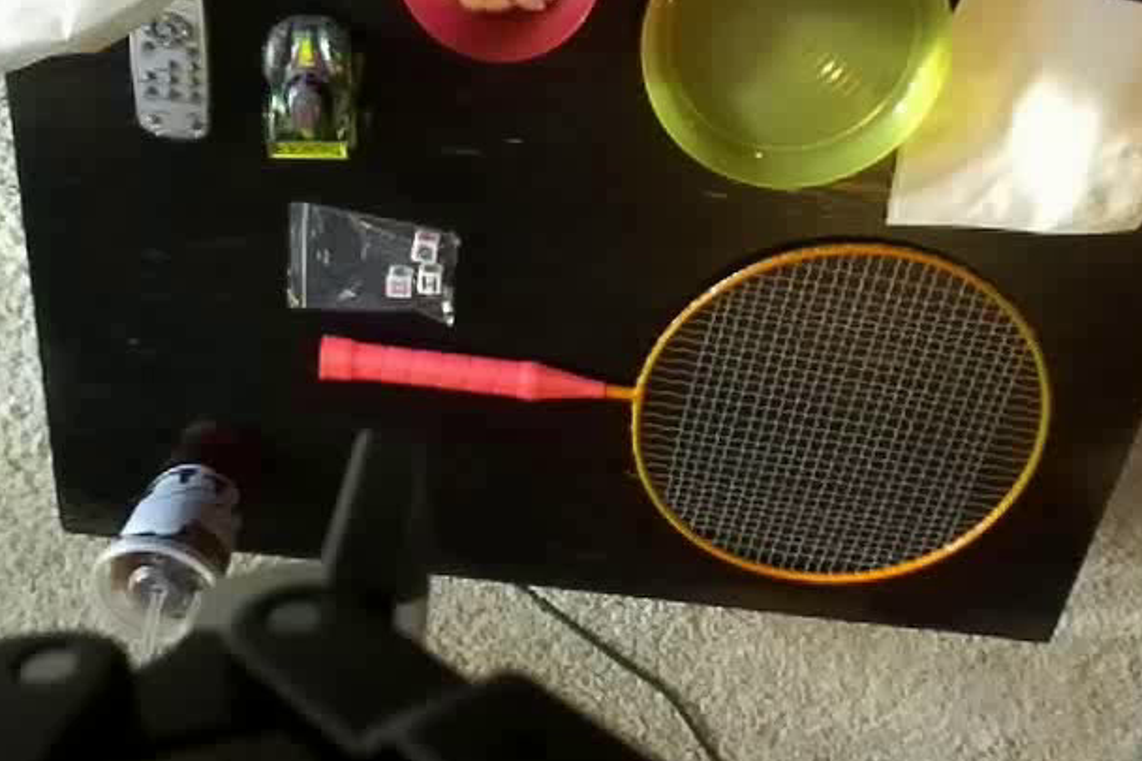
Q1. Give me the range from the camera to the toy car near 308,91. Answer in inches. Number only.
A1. 33.4

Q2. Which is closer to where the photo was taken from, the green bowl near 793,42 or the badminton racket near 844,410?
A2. green bowl

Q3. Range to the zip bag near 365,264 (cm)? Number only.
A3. 94.8

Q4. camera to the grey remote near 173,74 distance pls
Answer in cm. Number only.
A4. 86.7

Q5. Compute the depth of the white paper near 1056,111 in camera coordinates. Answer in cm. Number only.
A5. 86.6

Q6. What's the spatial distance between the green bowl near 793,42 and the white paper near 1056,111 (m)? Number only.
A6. 0.174

